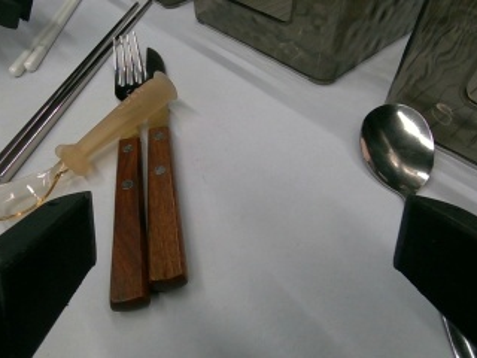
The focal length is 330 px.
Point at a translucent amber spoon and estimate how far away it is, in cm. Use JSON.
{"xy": [3, 203], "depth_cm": 16.5}
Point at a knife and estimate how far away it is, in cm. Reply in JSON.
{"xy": [166, 249], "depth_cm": 14.0}
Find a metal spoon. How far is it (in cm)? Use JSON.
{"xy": [397, 137], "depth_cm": 16.6}
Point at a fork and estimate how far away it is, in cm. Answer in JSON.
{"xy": [128, 296], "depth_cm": 12.9}
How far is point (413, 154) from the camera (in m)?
0.16
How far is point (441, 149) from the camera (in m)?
0.18
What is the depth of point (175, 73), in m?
0.24
